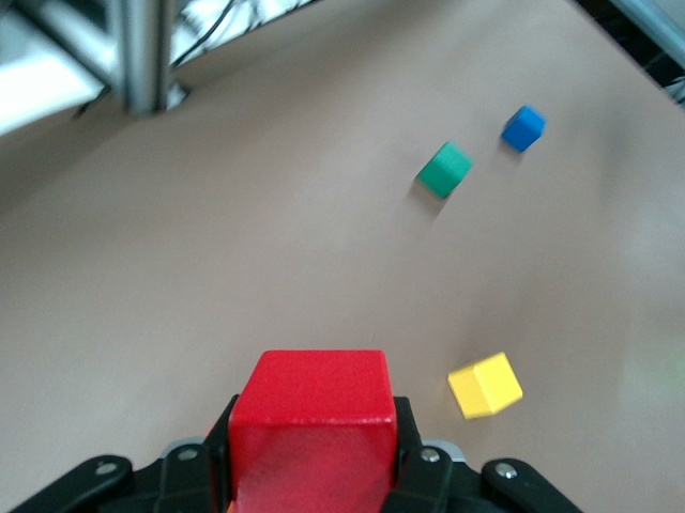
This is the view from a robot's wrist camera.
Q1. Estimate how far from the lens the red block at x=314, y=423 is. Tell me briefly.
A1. Depth: 4.6 inches.

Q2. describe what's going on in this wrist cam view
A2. A black gripper is holding a red block at the bottom of the frame, over a plain beige-grey surface. A yellow, a green and a blue block lie loose on the surface. A metal post and some dark cables show at the top left, past the edge of the surface.

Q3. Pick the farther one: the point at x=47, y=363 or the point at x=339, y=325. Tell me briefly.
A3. The point at x=339, y=325 is more distant.

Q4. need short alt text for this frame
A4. Gripper holding a block above a tabletop

